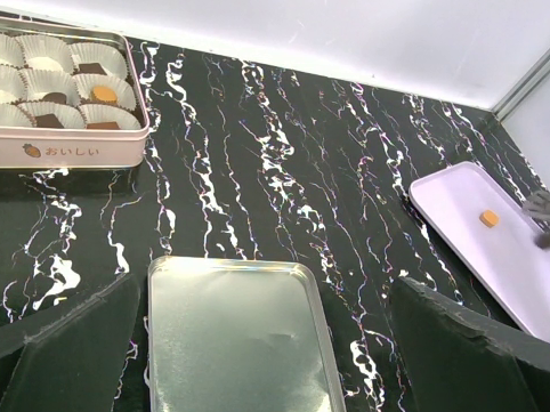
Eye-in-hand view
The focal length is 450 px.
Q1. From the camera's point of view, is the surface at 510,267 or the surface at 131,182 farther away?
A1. the surface at 510,267

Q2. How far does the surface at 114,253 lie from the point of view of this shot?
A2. 44.4 cm

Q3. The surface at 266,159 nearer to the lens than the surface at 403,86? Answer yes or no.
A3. yes

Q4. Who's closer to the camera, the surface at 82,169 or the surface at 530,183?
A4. the surface at 82,169

